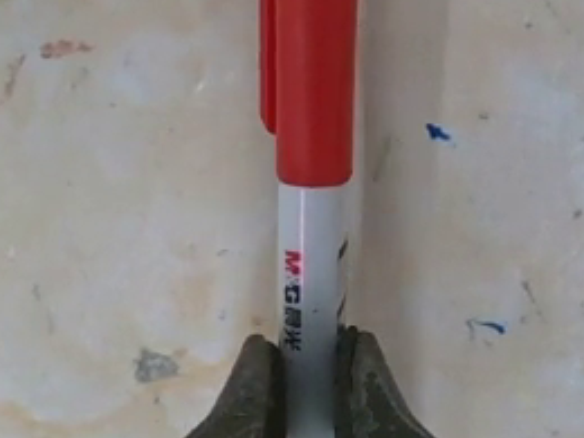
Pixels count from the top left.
Operator: What's the camera's distance to the surface at column 185, row 281, in centimetres?
Robot: That's 16.8 cm.
Operator: Kindly provide the distance between the surface at column 185, row 281 and the surface at column 576, row 391. [centimetres]
Robot: Somewhere around 6.9 cm.
Operator: What's the as-the-crow-flies distance from the surface at column 46, row 117 to the surface at column 373, row 347, in centimetres?
Robot: Approximately 6.9 cm.
Operator: Who's closer to the camera, the surface at column 46, row 117 or the surface at column 373, row 347?
Robot: The nearer one is the surface at column 373, row 347.
Operator: Could you check if the surface at column 573, row 122 is closer to the camera than 10 cm? Return a boolean.
Robot: false
